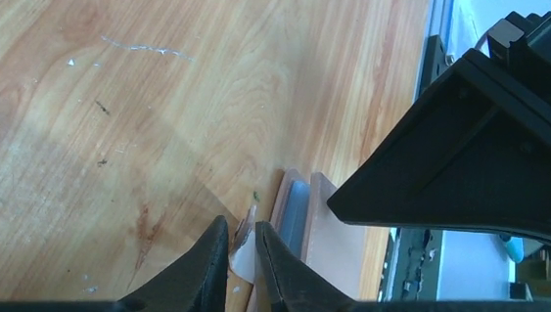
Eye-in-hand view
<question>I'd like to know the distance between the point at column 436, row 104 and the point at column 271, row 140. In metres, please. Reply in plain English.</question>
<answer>The Euclidean distance from the point at column 436, row 104 to the point at column 271, row 140 measures 0.080 metres.</answer>
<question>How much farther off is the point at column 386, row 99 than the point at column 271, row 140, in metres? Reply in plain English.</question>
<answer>The distance from the camera to the point at column 386, row 99 exceeds that to the point at column 271, row 140 by 0.134 metres.</answer>
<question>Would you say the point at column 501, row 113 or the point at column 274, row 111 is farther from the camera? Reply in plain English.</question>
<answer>When the point at column 501, row 113 and the point at column 274, row 111 are compared by camera distance, the farther is the point at column 274, row 111.</answer>
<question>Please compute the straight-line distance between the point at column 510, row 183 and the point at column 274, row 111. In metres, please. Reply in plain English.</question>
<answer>Straight-line distance, the point at column 510, row 183 to the point at column 274, row 111: 0.112 metres.</answer>
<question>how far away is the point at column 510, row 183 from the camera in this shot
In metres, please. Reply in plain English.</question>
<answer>The distance from the camera to the point at column 510, row 183 is 0.156 metres.</answer>
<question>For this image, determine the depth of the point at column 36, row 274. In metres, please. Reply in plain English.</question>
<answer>From the viewpoint of this photo, the point at column 36, row 274 is 0.116 metres away.</answer>
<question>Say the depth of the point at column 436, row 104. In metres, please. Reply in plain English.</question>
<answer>The scene depth at the point at column 436, row 104 is 0.172 metres.</answer>
